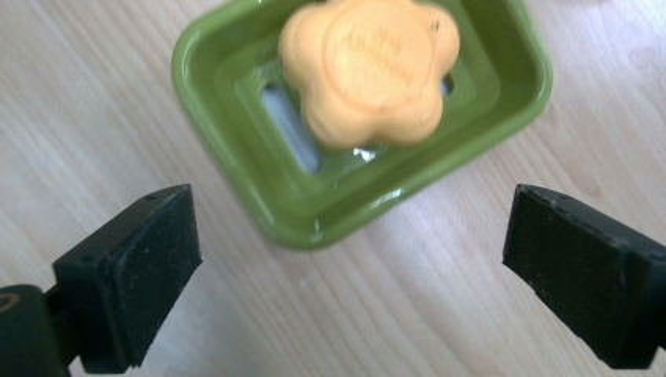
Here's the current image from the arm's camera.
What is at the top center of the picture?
It's a flower-shaped bar of soap in a green dish.
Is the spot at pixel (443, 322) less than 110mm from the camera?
No
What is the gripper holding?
The gripper isn't holding anything.
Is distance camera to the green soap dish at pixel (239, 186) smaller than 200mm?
Yes
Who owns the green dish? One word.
Unknown
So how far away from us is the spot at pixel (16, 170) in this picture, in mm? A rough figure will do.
Approximately 143mm
